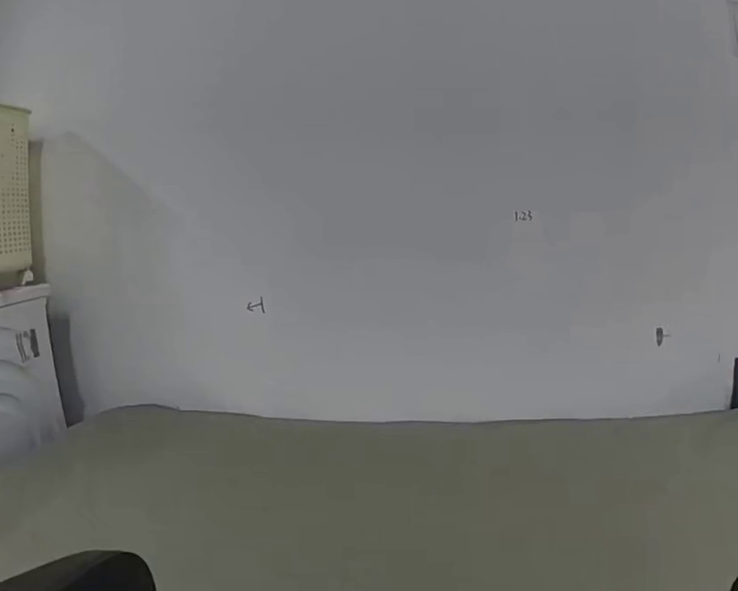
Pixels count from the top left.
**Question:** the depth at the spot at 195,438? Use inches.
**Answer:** I'd estimate 41.6 inches.

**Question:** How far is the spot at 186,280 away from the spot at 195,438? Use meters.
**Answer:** I'd say 0.409 meters.

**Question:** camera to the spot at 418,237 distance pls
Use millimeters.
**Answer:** Depth: 1137 millimeters.

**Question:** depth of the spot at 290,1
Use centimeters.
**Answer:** 112.0 centimeters or so.

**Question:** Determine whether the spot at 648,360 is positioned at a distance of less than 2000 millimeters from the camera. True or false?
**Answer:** true

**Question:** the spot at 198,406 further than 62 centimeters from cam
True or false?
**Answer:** true

